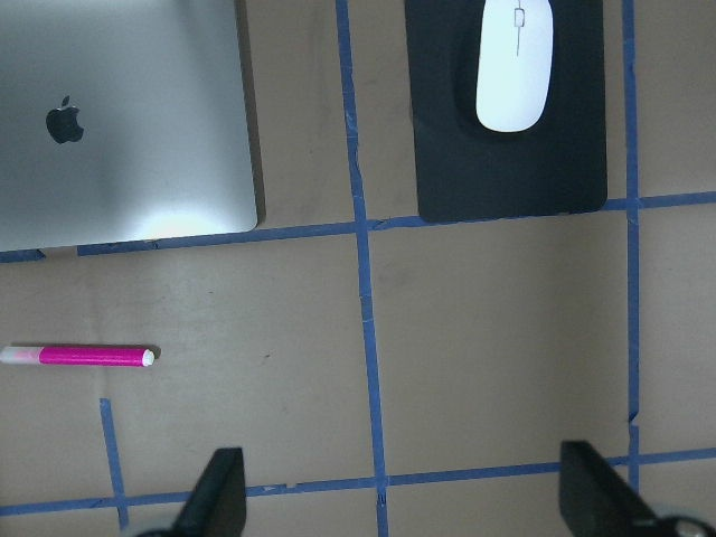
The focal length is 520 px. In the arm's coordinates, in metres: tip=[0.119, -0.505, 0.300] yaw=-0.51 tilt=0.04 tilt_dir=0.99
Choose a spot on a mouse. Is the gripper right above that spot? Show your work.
Mouse: at (518, 27)
Going straight down, the gripper lands at: (374, 308)
Offset right in the image: about 0.119 m
Offset up in the image: about 0.227 m
Image right, in the arm's axes = (cos(yaw), sin(yaw)) = (cos(-0.51), sin(-0.51)) = (0.873, -0.488)
Image up, in the arm's axes = (-sin(yaw), cos(yaw)) = (0.488, 0.873)
Move = offset right * image right + offset up * image up = 0.119 * (0.873, -0.488) + 0.227 * (0.488, 0.873) = (0.215, 0.140) m
Target = tip + move = (0.119, -0.505) + (0.215, 0.140) = (0.334, -0.365) m
Distance to move = sqrt(0.215^2 + 0.140^2) = 0.257 m
Lined up (within 0.02 m)? 0.257 >= 0.02, so no
